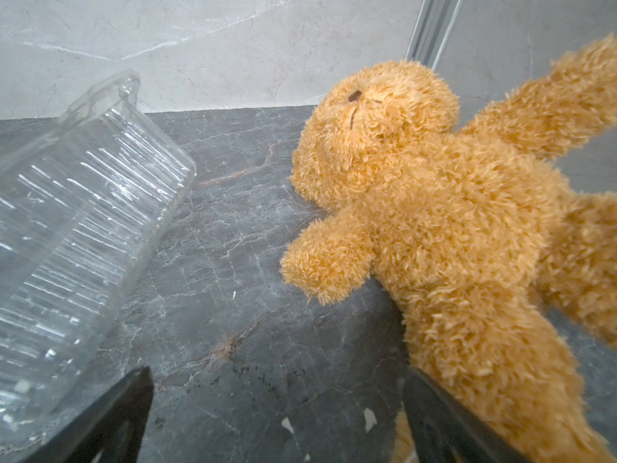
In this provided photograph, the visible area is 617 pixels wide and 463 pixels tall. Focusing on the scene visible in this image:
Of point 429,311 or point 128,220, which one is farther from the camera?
point 128,220

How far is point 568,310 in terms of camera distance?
0.133 metres

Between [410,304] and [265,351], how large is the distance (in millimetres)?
94

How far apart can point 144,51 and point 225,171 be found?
0.200 metres

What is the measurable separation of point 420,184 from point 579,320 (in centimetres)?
9.1

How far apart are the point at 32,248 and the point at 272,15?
1.167 ft

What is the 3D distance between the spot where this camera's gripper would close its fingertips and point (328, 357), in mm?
84

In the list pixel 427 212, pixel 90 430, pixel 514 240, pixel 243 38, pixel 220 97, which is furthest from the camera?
pixel 220 97

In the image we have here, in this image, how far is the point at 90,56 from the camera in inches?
11.97

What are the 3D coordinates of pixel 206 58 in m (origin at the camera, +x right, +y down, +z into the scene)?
(-0.140, -0.221, 0.341)

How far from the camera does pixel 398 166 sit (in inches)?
7.24

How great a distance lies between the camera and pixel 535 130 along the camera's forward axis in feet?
0.569

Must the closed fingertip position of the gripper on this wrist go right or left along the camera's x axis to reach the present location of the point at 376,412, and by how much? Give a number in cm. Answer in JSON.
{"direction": "right", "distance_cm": 4.8}

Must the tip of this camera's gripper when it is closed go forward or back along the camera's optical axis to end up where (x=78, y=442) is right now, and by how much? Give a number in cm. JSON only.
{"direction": "back", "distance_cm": 4.4}

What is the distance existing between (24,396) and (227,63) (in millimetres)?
381

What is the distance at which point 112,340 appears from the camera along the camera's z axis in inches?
6.28

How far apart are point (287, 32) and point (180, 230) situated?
0.956ft

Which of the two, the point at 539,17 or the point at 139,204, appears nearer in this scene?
the point at 139,204

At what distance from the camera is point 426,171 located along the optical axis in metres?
0.173

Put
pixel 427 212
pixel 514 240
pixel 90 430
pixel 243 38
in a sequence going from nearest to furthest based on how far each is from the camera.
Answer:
pixel 90 430 → pixel 514 240 → pixel 427 212 → pixel 243 38

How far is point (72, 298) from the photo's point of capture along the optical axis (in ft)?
0.567

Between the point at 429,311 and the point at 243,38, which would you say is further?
the point at 243,38

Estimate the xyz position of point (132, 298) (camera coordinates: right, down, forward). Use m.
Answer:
(-0.130, 0.046, 0.179)

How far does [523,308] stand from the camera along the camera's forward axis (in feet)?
0.424

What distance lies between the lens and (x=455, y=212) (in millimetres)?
154

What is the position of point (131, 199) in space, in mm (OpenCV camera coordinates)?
(-177, -30, 241)

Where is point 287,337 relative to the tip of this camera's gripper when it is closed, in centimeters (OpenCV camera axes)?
(-0.6, 1.7, 8.1)
